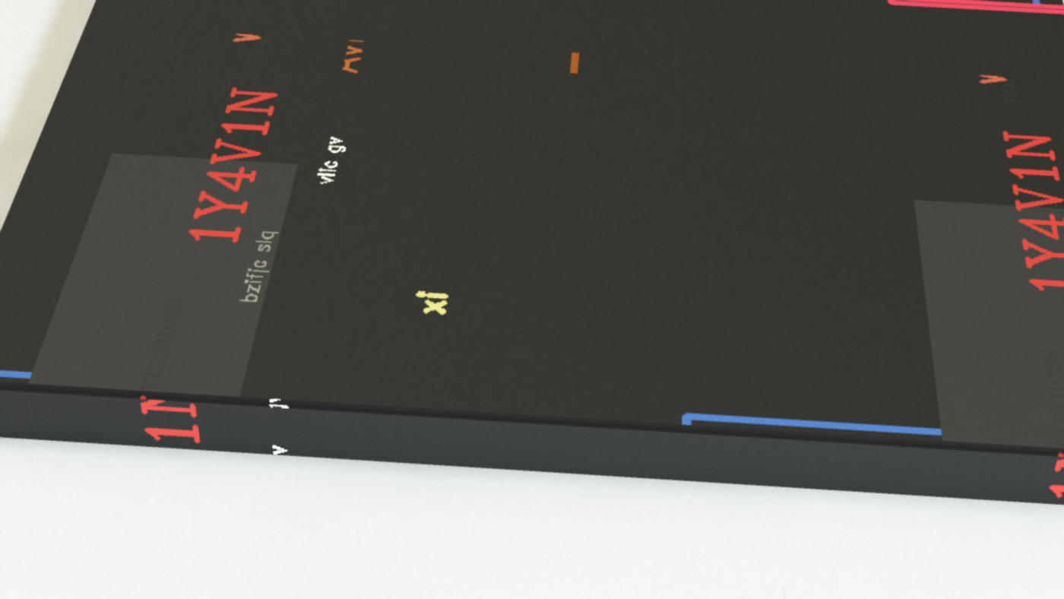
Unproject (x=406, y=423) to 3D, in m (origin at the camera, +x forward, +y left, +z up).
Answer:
(0.334, 0.021, -0.021)

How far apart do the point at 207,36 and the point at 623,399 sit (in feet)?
0.437

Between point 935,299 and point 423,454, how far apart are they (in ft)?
0.314

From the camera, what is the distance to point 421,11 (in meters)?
0.421

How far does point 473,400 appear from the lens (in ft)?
1.098

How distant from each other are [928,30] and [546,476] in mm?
143

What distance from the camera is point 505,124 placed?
0.392 metres

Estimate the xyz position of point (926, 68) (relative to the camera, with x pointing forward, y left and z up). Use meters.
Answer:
(0.409, -0.081, 0.047)

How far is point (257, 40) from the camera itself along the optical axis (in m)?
0.411

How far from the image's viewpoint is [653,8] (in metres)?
0.423

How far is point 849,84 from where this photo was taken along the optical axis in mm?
404

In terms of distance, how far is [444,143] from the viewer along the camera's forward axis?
15.23 inches

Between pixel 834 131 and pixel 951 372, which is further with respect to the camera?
pixel 834 131

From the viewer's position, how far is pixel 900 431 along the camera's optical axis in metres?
0.331

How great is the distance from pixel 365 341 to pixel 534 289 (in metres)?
0.033

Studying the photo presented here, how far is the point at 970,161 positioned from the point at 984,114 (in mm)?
16

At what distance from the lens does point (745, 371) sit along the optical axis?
13.44 inches

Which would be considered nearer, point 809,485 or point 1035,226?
point 809,485

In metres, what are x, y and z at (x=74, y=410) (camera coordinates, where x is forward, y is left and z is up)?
(0.338, 0.078, -0.019)
